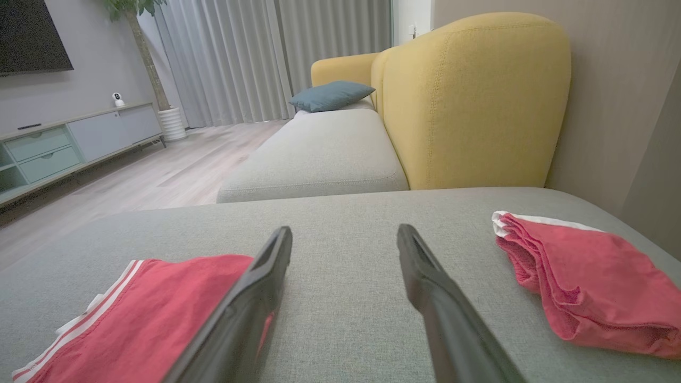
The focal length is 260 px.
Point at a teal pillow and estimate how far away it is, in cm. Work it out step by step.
Position in the image: (332, 96)
Edge pixels: (296, 106), (368, 86)
Span in the image = √((368 - 296)² + (106 - 86)²) = 75 px
Physical span ≈ 51.2 cm
Depth = focal length × physical span / span in the image = 260 × 51.2 / 75 = 177.5 cm
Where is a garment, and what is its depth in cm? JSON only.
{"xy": [611, 298], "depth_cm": 21.9}
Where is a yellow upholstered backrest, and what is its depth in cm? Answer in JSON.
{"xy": [476, 84], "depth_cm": 51.7}
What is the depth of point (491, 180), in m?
0.609
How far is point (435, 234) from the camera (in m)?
0.371
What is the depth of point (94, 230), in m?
0.531
